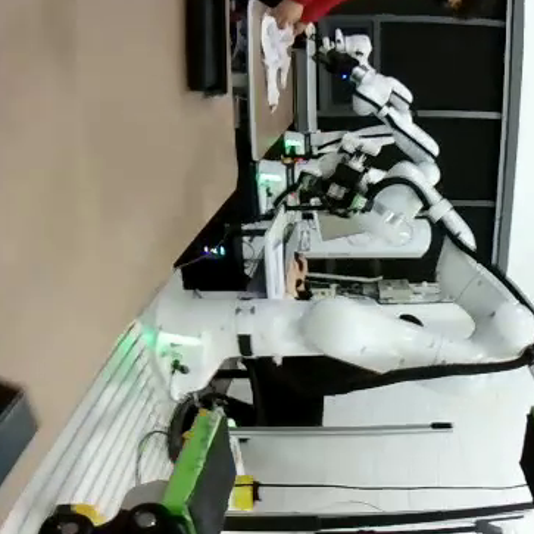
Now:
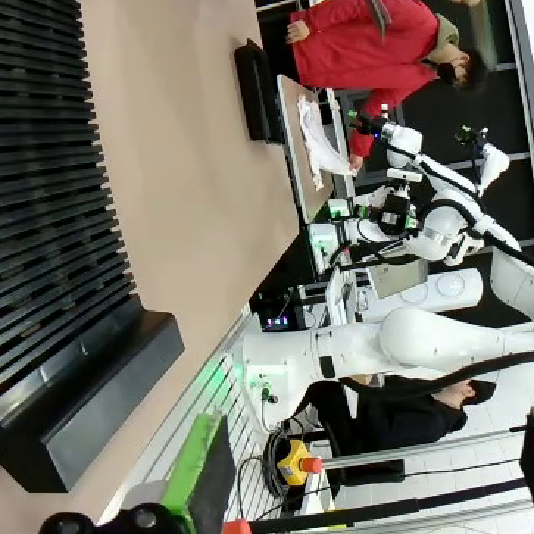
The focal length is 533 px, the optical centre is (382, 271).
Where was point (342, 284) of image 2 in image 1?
[284, 224]
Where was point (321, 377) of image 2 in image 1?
[238, 353]
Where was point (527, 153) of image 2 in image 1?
[499, 114]
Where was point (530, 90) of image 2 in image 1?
[515, 52]
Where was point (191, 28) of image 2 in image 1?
out of view
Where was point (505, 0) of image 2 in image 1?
out of view
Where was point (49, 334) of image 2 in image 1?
out of view
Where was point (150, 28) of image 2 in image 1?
out of view
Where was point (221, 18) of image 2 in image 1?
out of view
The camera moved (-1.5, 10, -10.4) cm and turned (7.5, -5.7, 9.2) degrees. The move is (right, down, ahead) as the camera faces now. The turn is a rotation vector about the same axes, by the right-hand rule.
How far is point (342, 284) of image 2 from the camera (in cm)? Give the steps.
Match in image 1: (284, 224)
Lens distortion: small
With the camera's turn undone = (284, 224) rotated by (-7.5, 5.7, -9.2) degrees = (337, 306)
Shift in y = 306 - 284 = 22 px
Pixels from centre = 306 - 271 = 35 px
Depth = (focal length * move down - pixels from centre * move ahead) / shift = (533 * 10 - 35 * (-10.4)) / 22 = (5330 - (-364)) / 22 = 5694 / 22 = 258.8 cm
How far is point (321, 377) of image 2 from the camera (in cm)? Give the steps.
Match in image 1: (238, 353)
Lens distortion: small
With the camera's turn undone = (238, 353) rotated by (-7.5, 5.7, -9.2) degrees = (310, 442)
Shift in y = 442 - 377 = 65 px
Pixels from centre = 442 - 271 = 171 px
Depth = (focal length * move down - pixels from centre * move ahead) / shift = (533 * 10 - 171 * (-10.4)) / 65 = (5330 - (-1778.4)) / 65 = 7108.4 / 65 = 109.4 cm
